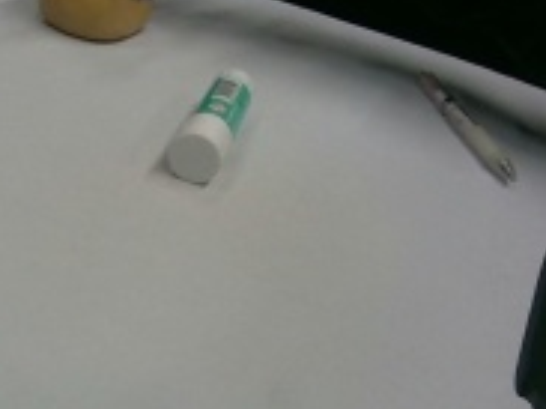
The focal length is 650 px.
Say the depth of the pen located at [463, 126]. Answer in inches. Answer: 18.0 in
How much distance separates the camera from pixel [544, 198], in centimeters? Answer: 40.8 cm
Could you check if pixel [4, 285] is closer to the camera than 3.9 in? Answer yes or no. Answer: no
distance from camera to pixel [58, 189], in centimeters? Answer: 27.3 cm
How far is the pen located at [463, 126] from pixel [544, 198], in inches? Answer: 3.0 in
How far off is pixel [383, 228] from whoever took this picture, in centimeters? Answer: 32.7 cm
